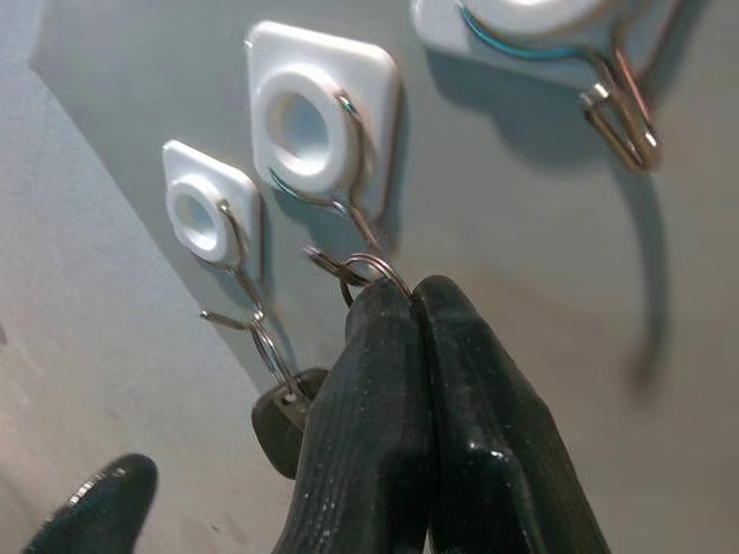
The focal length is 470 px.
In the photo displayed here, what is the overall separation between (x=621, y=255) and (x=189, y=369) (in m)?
0.23

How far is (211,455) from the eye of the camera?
0.977 feet

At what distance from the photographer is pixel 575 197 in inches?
3.44

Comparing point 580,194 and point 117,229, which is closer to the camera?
point 580,194

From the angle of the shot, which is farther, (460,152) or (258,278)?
(258,278)

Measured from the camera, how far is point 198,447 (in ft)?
1.01

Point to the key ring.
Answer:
(360, 269)

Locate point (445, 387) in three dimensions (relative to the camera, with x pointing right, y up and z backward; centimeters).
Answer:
(1.0, -1.6, -6.5)

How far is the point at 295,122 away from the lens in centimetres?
11.4

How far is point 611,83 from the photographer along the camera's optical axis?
74mm

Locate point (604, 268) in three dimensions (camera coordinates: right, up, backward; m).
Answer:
(0.046, 0.001, -0.091)

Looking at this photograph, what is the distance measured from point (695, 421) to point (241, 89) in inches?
5.23

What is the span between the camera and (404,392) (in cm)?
6.3

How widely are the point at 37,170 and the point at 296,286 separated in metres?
0.20

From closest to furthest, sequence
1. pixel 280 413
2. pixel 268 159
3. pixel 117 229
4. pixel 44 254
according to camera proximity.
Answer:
pixel 268 159, pixel 280 413, pixel 117 229, pixel 44 254

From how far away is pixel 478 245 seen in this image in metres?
0.10

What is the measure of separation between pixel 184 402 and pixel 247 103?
0.22 metres

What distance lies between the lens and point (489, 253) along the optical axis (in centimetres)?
10.4
